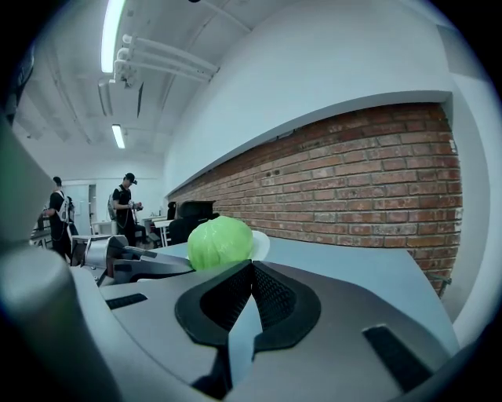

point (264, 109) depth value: 0.620 m
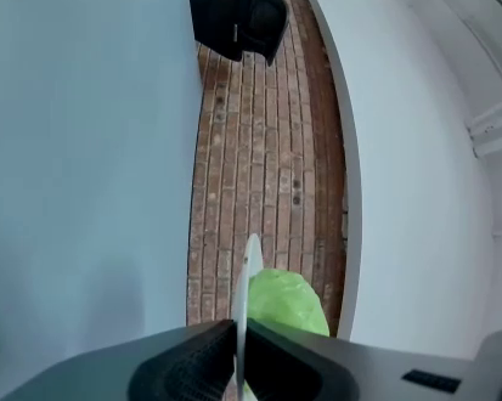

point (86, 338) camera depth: 0.120 m
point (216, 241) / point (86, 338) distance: 0.561 m
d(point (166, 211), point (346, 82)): 0.955 m
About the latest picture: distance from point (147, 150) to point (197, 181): 0.399 m
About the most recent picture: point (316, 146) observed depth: 0.827 m
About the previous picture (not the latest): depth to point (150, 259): 0.109 m
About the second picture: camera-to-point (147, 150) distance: 0.315 m
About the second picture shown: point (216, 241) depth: 0.679 m
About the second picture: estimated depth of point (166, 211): 0.437 m
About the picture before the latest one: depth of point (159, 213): 3.467 m
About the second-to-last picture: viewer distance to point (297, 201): 0.661 m
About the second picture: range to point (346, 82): 0.779 m
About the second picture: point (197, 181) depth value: 0.712 m
